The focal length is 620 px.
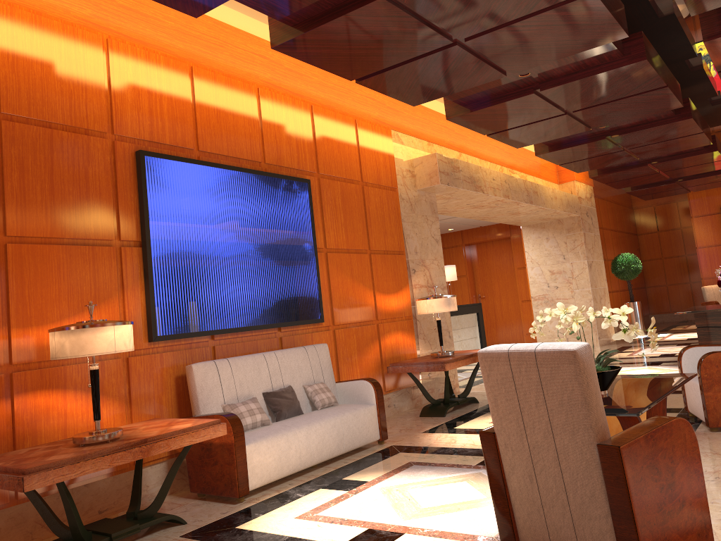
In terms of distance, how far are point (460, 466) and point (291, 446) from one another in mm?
1242

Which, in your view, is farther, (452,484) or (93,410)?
(452,484)

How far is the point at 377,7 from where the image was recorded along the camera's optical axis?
4.37 metres

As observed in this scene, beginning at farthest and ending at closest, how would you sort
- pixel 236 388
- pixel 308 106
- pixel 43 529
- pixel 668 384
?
1. pixel 308 106
2. pixel 236 388
3. pixel 668 384
4. pixel 43 529

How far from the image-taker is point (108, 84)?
15.4ft

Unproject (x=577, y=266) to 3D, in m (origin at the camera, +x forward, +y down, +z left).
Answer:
(13.13, 0.44, -4.56)

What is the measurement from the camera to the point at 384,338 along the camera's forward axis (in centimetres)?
711

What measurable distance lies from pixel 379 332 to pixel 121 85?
3778mm

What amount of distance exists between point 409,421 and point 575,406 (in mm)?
4283

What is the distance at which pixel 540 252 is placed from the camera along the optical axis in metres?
13.6

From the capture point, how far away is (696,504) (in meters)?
2.59

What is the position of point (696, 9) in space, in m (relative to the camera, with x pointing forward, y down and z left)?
(4.96, -1.88, -2.67)

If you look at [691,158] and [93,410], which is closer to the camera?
[93,410]

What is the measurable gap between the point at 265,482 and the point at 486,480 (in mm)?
1519

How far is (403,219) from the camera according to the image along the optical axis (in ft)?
26.0

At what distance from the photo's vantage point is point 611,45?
5.76 meters

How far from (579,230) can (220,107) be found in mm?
9606

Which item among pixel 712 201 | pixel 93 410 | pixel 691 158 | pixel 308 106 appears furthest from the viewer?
pixel 712 201

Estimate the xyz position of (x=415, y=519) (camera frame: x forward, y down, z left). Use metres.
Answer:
(3.49, 1.53, -0.31)

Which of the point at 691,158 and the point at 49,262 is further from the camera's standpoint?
the point at 691,158

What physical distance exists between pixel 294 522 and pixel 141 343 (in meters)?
1.76

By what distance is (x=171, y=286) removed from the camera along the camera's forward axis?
479cm

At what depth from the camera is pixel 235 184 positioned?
18.1ft
